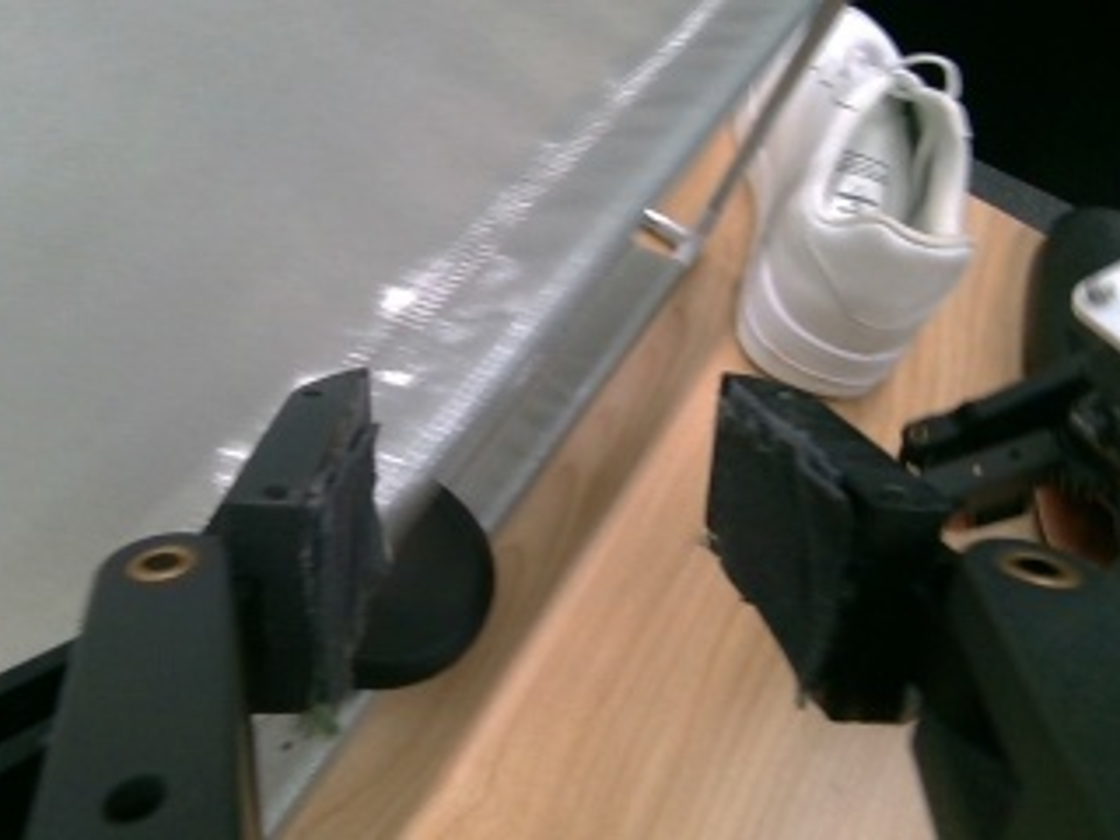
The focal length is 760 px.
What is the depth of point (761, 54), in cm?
20.0
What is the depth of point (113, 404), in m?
0.139
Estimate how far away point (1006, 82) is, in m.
0.512
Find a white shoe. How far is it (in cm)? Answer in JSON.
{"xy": [862, 253], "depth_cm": 32.6}
